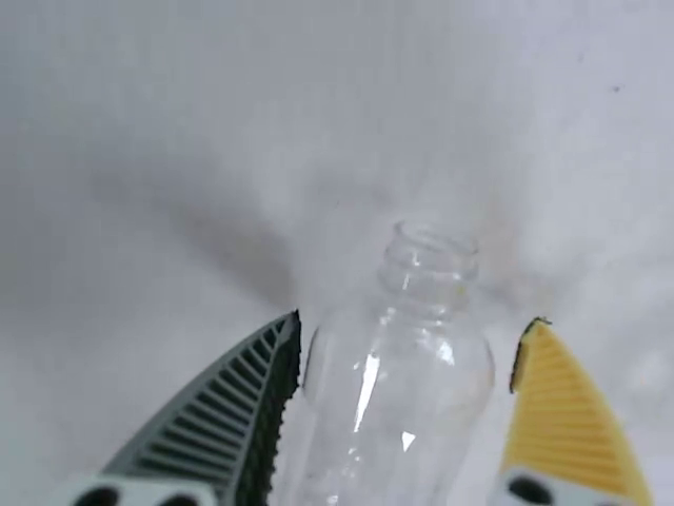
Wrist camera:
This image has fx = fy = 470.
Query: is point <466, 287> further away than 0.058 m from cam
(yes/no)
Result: Yes
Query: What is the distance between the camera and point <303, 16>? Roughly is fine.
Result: Approx. 0.10 m
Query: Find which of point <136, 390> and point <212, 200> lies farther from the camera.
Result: Point <136, 390>
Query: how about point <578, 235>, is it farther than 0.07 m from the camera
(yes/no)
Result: Yes
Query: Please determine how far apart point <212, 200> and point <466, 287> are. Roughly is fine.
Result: Approx. 0.07 m
